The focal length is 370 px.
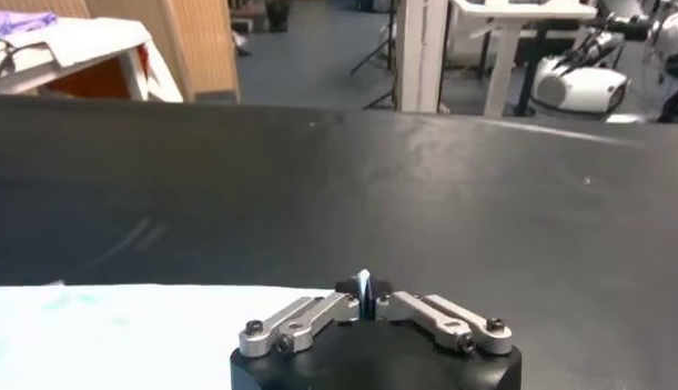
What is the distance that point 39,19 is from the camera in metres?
0.983

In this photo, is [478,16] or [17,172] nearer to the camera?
[17,172]

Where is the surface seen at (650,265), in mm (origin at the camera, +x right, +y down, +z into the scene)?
(214, 48, 244)

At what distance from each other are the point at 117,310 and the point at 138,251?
57 mm

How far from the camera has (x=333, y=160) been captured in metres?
0.366

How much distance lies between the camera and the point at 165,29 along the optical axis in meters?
1.959

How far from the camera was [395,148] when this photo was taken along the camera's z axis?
38.4 centimetres

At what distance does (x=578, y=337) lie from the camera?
0.663ft

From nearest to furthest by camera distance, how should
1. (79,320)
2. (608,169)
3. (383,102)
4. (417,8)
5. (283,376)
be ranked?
(283,376), (79,320), (608,169), (417,8), (383,102)

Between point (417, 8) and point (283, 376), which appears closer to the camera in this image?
point (283, 376)

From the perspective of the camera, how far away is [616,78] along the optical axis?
7.381ft

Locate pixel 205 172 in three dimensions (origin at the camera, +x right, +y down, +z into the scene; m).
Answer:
(-0.129, -0.021, 0.355)

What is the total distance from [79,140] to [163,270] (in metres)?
0.263

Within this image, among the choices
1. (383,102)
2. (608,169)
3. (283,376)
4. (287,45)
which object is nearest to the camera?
(283,376)

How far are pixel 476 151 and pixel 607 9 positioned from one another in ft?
7.700

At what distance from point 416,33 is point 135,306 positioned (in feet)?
3.389

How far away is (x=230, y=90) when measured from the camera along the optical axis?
2.626 m

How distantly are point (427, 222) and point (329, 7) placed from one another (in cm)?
661.7

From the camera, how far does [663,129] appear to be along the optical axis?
40.4 cm

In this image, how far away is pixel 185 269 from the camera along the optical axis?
25.4cm

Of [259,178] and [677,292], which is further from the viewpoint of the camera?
[259,178]

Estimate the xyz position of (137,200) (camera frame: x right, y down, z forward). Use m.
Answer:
(-0.176, 0.005, 0.320)

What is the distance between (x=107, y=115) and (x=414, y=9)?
2.768 ft
